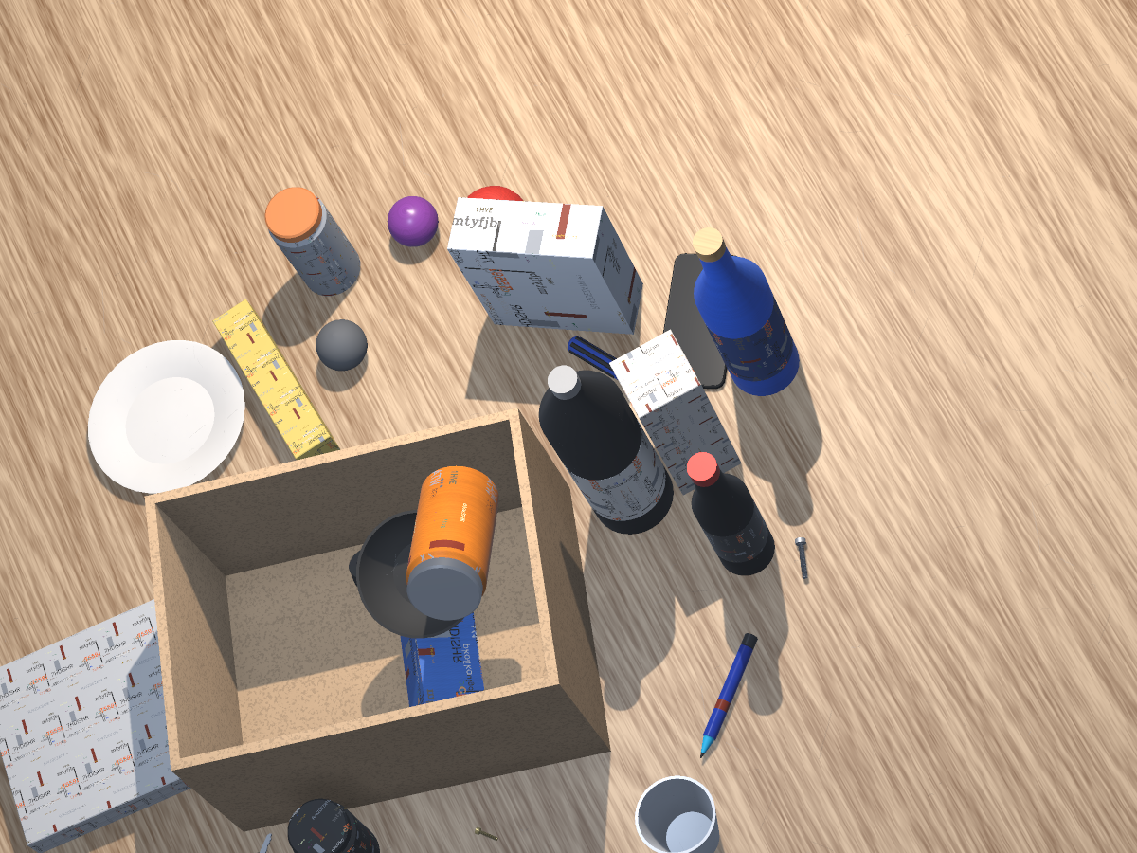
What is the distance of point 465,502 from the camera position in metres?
3.291

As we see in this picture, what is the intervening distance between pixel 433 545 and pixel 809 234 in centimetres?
61.4

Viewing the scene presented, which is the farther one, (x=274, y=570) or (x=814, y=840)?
(x=274, y=570)

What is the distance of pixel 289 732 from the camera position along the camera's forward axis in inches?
137.89

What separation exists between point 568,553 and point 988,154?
0.635 m

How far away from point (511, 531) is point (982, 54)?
2.407ft

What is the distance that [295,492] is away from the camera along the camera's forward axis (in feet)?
11.231

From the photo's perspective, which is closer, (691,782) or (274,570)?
(691,782)

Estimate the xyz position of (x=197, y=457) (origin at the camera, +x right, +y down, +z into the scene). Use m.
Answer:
(-0.409, 0.034, 3.651)

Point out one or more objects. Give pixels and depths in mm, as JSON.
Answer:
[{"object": "ball", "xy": [341, 345], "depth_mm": 3610}, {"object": "jar", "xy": [312, 241], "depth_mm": 3579}]

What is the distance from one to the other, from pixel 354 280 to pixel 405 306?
0.067m

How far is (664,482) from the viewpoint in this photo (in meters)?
3.466

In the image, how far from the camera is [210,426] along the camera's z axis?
12.032 ft

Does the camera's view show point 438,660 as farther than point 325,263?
No

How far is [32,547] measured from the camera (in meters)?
3.667

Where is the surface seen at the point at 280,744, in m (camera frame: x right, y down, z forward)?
(-0.283, 0.313, 3.260)

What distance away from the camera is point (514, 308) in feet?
11.749

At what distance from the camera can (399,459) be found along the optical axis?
3.386 m
